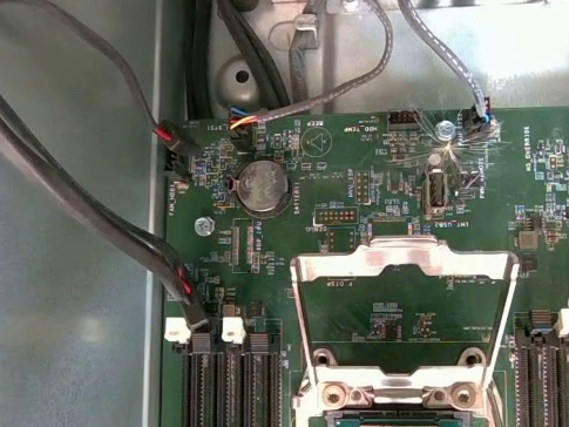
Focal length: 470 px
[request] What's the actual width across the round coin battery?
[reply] 0.9 inches.
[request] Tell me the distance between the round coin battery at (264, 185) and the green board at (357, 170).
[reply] 1.4 inches.
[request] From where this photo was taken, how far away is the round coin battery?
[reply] 7.0 inches.
